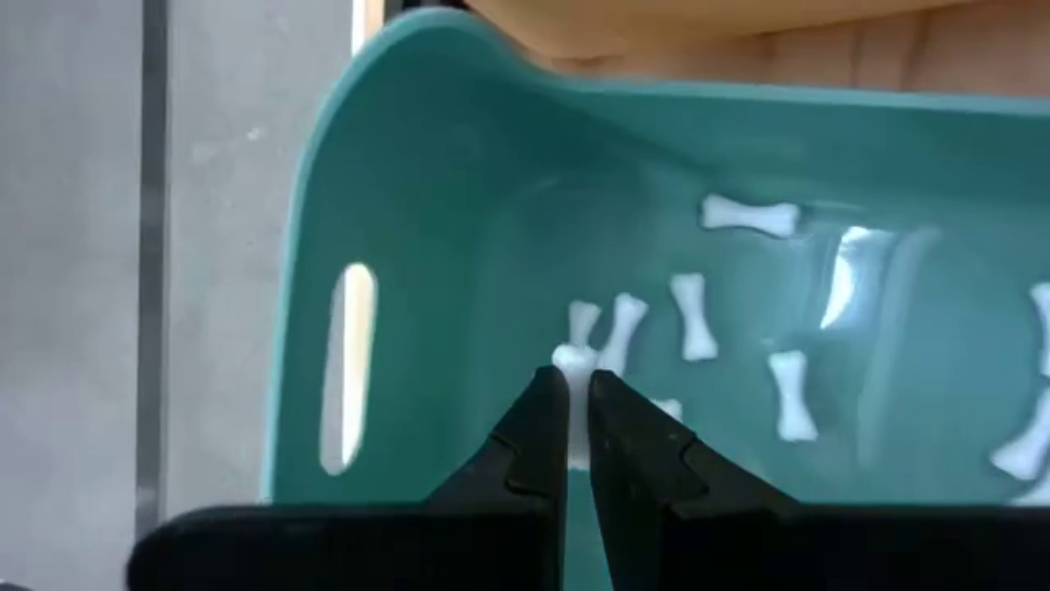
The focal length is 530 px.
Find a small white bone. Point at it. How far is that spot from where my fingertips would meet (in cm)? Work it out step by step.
Where the fingertips would meet: pixel (578, 393), depth ≈ 11.0 cm
Small white bone: pixel (584, 311), depth ≈ 16.0 cm
Forward = object depth - fingertip depth = 16.0 - 11.0 = 5.0 cm
Right of the fingertips ≈ 0.6 cm
Down from the fingertips ≈ -1.6 cm
Distance = √(forward² + right² + down²) = √(5.0² + 0.6² + (-1.6)²) = 5.3 cm
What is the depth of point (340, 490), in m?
0.121
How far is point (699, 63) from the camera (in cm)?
15.3
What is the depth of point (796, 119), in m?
0.111
